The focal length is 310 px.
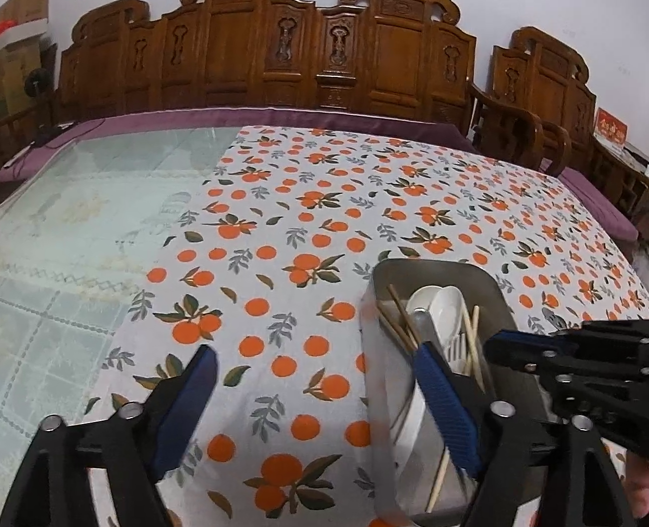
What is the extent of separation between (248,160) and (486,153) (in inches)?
34.84

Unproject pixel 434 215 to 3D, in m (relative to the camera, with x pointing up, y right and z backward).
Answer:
(0.070, 0.159, -0.421)

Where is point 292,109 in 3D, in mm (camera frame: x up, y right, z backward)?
(612, -125, -1110)

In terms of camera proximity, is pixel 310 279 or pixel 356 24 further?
pixel 356 24

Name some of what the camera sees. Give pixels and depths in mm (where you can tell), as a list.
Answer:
- metal tray (488,281): 258 mm
- tablecloth (343,206): 410 mm
- glass-topped table (67,226)

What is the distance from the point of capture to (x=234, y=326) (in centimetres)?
25.8

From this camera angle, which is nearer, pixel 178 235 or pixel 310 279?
pixel 310 279

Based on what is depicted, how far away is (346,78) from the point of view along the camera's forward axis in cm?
110.2

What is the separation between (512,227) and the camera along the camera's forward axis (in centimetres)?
42.8

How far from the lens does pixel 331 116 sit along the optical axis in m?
1.068

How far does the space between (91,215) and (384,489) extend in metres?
0.495

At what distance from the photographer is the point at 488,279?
257 millimetres

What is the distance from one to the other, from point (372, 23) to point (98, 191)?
1.197m

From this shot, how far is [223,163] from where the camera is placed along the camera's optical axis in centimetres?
48.3

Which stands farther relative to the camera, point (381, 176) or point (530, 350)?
point (381, 176)

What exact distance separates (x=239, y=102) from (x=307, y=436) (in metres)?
1.297

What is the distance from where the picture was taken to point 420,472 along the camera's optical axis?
0.573ft

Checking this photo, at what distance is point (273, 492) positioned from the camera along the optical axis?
0.530 ft
